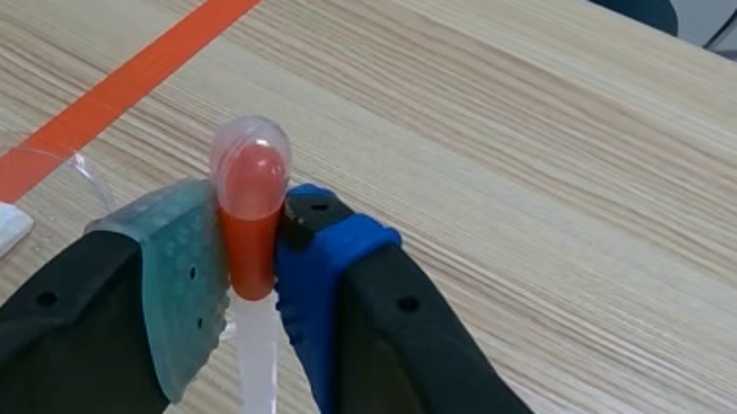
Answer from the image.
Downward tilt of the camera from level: 50 degrees
